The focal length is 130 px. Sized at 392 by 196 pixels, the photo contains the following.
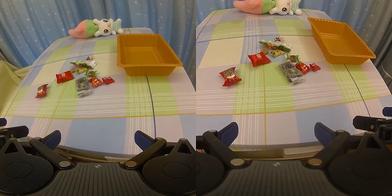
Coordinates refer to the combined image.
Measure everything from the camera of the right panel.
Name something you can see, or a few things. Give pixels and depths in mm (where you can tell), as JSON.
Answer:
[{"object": "clear grey packet", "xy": [292, 72]}, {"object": "red wrapped sweet", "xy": [230, 76], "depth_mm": 311}, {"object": "red packet", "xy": [259, 59], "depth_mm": 371}, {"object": "green packet", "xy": [275, 46], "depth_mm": 423}]

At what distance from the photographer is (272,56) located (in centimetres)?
42.1

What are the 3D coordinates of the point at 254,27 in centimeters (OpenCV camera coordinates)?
(-17.4, -32.3, 52.5)

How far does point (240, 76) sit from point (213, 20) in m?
0.505

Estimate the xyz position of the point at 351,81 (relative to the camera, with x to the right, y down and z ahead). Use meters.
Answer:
(0.191, -0.051, 0.411)

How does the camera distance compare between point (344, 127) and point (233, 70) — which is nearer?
point (344, 127)

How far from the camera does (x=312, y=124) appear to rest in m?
0.305

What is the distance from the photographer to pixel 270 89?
0.344 m

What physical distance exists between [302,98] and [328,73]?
0.140 meters

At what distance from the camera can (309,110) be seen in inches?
12.87

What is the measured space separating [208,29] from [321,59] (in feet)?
1.782

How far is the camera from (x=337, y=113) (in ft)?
1.100

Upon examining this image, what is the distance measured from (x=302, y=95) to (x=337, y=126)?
0.119m

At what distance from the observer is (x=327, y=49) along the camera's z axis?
38.5 centimetres

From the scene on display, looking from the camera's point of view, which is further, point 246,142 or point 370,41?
point 370,41

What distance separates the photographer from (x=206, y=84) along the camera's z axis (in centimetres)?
31.7

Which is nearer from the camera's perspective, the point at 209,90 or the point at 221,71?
the point at 209,90

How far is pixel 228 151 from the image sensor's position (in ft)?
0.217
